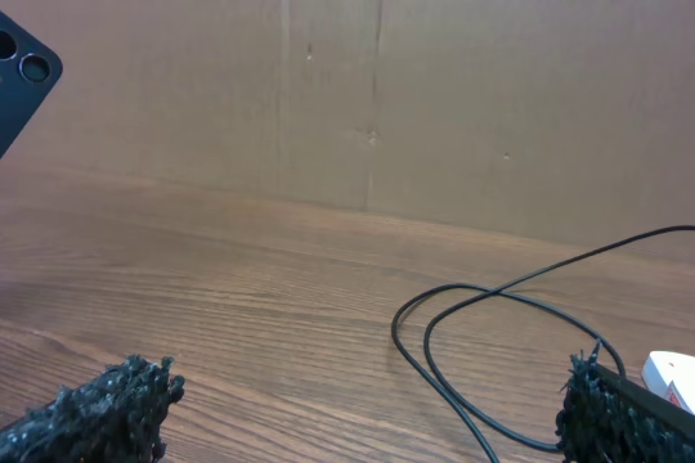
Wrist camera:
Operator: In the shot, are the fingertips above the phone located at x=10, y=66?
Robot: no
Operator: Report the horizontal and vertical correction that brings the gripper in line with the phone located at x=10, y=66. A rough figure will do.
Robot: 17 centimeters to the left, then 6 centimeters up
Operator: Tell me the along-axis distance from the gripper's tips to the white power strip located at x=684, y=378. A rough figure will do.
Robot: 16 centimeters
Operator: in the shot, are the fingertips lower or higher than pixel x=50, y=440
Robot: higher
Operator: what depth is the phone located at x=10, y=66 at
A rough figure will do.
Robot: 20 centimeters
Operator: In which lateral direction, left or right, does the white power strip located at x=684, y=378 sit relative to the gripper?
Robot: right
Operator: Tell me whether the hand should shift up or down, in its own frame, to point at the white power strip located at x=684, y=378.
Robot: down
